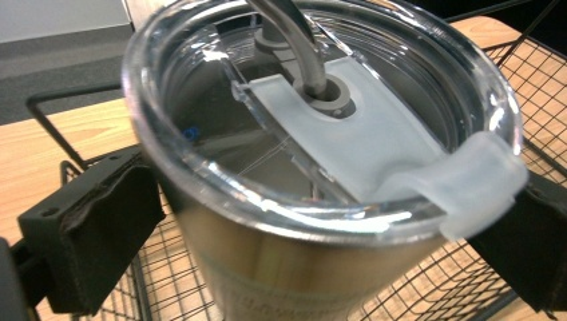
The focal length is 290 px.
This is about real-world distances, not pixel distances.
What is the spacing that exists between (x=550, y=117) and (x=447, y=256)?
0.232m

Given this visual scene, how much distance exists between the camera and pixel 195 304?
18.2 centimetres

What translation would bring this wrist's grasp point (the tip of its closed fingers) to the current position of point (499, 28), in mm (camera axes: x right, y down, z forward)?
(307, -196, 311)

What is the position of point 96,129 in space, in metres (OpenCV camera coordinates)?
(-0.173, -0.029, 0.266)

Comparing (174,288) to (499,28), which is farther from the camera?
(499,28)

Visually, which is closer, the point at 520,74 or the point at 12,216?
the point at 12,216

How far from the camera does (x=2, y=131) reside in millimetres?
259

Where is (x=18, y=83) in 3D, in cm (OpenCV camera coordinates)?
(-110.2, -32.0, 119.7)

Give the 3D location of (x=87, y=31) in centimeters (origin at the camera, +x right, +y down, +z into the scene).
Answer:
(-95.9, -63.3, 140.7)

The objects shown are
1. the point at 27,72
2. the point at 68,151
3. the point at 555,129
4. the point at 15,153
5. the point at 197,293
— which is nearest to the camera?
the point at 68,151

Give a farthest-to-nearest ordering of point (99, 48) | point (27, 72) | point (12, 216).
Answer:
1. point (99, 48)
2. point (27, 72)
3. point (12, 216)

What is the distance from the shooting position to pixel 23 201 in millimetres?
220

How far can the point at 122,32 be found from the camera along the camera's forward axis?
1.447m

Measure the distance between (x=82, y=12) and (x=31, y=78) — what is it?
1.233ft

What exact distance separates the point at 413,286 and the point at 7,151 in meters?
0.341

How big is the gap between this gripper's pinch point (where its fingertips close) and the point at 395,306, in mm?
137

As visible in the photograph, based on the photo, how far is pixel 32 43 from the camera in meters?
1.356

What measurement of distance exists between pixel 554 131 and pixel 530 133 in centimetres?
2.8

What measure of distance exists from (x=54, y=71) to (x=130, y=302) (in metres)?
1.484

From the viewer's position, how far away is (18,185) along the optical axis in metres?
0.228

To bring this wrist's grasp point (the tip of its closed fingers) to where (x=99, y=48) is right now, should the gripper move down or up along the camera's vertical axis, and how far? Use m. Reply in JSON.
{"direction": "up", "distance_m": 0.534}

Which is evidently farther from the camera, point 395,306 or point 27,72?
point 27,72

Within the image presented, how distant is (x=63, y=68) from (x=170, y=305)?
1498mm

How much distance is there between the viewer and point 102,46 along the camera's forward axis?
4.522ft

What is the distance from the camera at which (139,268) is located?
194 mm

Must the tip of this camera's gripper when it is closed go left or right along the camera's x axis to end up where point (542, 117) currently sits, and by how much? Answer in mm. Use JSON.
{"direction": "right", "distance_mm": 271}

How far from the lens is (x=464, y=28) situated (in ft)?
1.371
